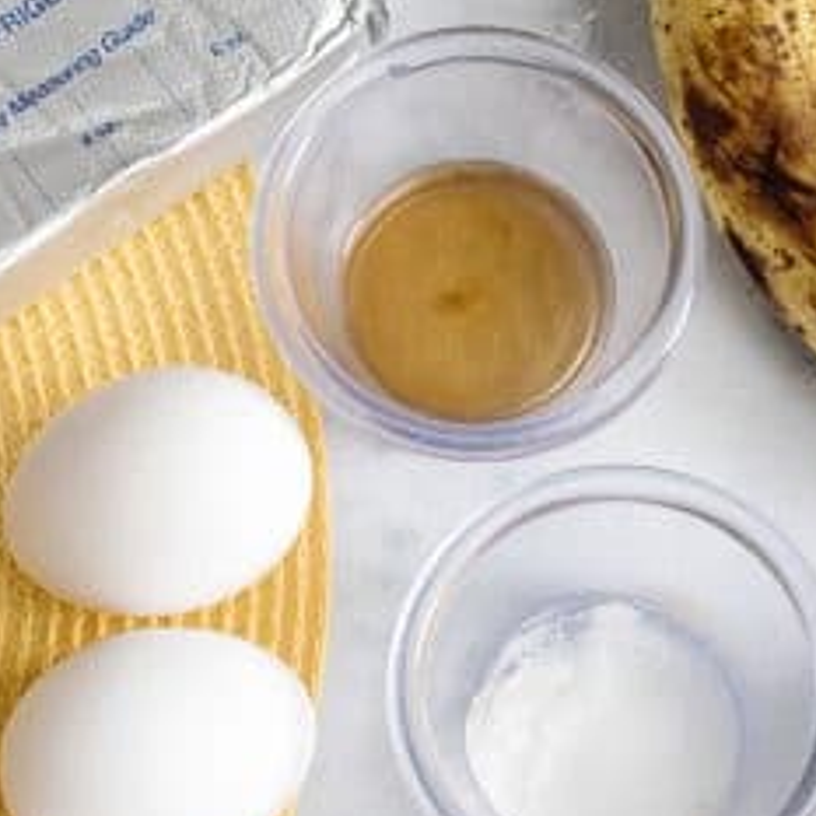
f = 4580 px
From the camera, how far is the small glass bowl at (691, 593), in centimetres? Roughly is fine. Say it as you would aloud. Answer: Eighty-two centimetres
depth of the surface at (36, 302)
Measure in centimetres. Roughly is fine. Say it as you would aloud. Answer: Eighty-one centimetres
Compute the depth of the white egg at (155, 751) in camera coordinates. Measure in centimetres. Roughly is fine. Say it as you would aloud. Answer: Seventy-six centimetres
How far does the small glass bowl at (691, 593) sit from the white egg at (155, 751), in centimetres? Roughly is fine. Say it as you would aloud. Answer: Eleven centimetres
Find the depth of the surface at (709, 716). Measure in centimetres. Roughly is fine. Say it as you would aloud. Answer: Eighty-one centimetres
dist the surface at (656, 712) to the surface at (709, 716), in centimetres? Roughly is fine. Say it as you would aloud. Answer: One centimetre
Say the depth of the surface at (656, 712). Measure in centimetres. Roughly is fine. Say it as you would aloud. Answer: Eighty-one centimetres
